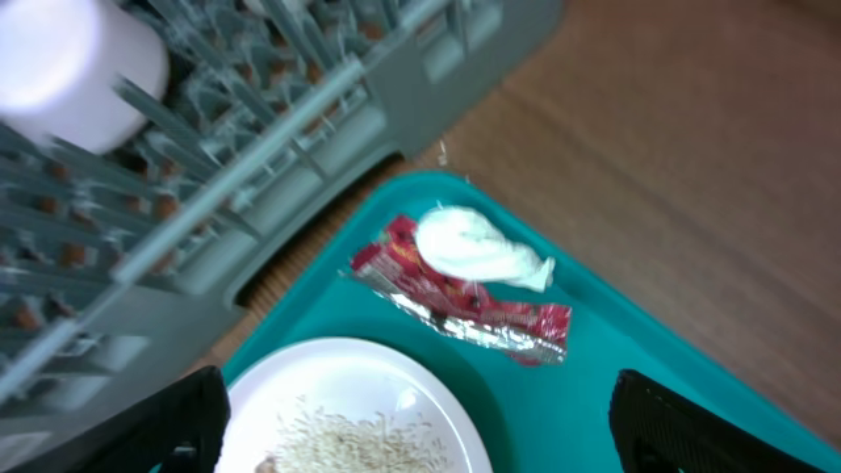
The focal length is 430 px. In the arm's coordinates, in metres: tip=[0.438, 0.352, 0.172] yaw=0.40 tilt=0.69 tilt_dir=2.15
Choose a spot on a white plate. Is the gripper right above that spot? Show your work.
White plate: pixel (358, 379)
Where the gripper would land: (458, 359)
Gap right in the picture ≈ -0.060 m
Gap up in the picture ≈ -0.011 m
Picture right, in the arm's axes = (cos(yaw), sin(yaw)) = (cos(0.40), sin(0.40)) = (0.921, 0.389)
Picture up, in the arm's axes = (-sin(yaw), cos(yaw)) = (-0.389, 0.921)
Move = gap right * picture right + gap up * picture up = -0.060 * (0.921, 0.389) + (-0.011) * (-0.389, 0.921) = (-0.051, -0.033) m
Goal = tip + move = (0.438, 0.352) + (-0.051, -0.033) = (0.387, 0.319) m
Distance to move = sqrt((-0.051)^2 + (-0.033)^2) = 0.061 m
Lined up (within 0.02 m)? 0.061 >= 0.02, so no
